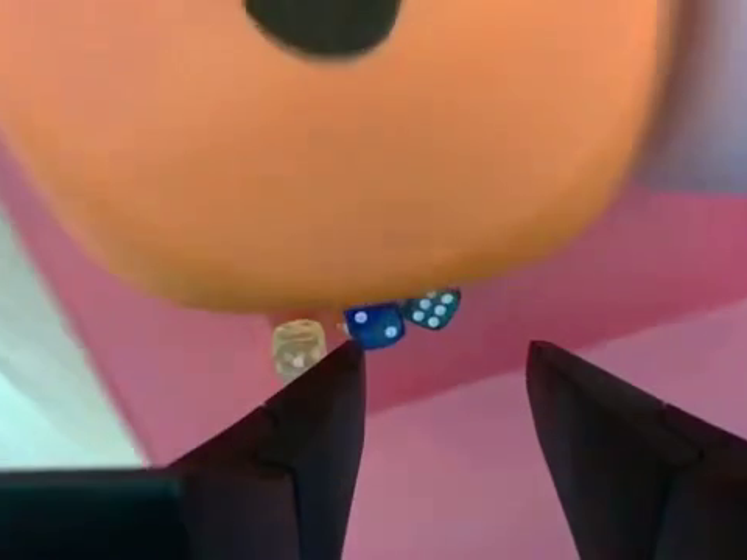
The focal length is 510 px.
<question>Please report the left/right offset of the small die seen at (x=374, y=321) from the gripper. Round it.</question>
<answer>left 2 centimetres</answer>
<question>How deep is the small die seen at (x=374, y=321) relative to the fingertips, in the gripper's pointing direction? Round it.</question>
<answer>about 2 centimetres</answer>
